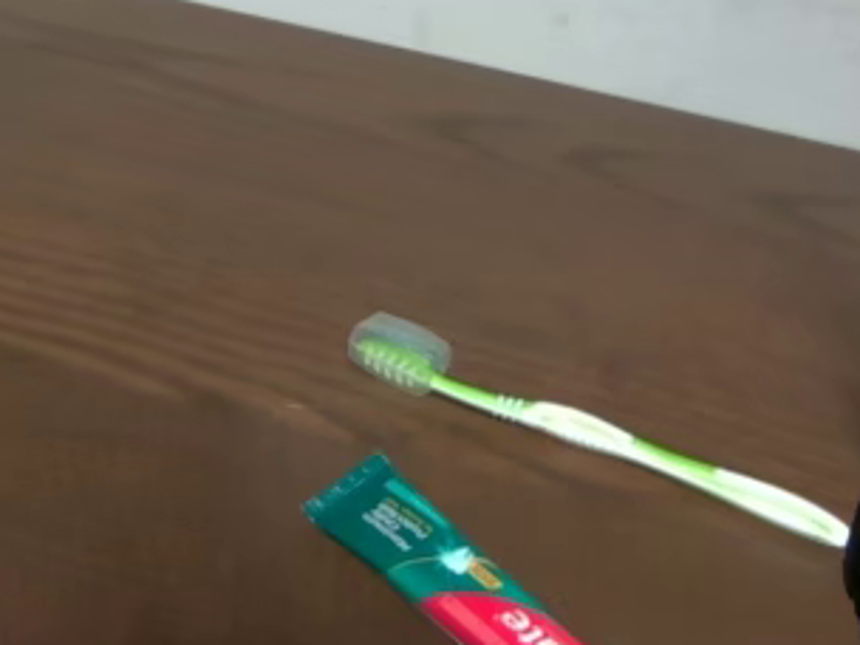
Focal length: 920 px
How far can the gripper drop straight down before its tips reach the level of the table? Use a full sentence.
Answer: To bring its tips level with the table, the hand must descend 16.8 centimetres.
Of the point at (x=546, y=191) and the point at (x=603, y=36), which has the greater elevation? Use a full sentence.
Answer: The one that's higher is the point at (x=603, y=36).
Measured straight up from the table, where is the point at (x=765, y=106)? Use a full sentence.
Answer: Measured up from the table, the point at (x=765, y=106) is at 1.5 centimetres.
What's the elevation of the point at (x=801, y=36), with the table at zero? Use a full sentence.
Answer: The point at (x=801, y=36) is 6.7 centimetres above the table.
